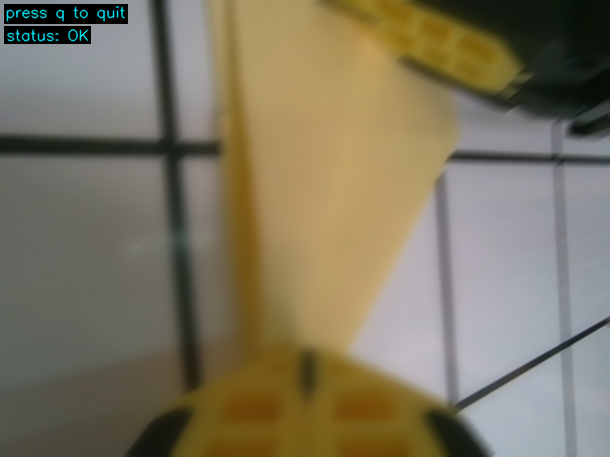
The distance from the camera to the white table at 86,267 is 3.2 inches.
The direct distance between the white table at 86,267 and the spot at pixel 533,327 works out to 7.6 inches.
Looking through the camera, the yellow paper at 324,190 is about 4.4 inches away.
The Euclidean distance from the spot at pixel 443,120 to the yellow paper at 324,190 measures 2.6 inches.
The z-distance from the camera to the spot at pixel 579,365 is 8.3 inches.
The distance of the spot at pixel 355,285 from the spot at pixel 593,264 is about 7.4 inches.
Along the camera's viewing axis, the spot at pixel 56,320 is 3.0 inches out.
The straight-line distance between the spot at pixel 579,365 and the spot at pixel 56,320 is 10.0 inches.
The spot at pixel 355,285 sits 4.7 inches from the camera.
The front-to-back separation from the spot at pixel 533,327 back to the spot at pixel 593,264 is 1.6 inches.
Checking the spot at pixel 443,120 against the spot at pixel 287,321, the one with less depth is the spot at pixel 287,321.
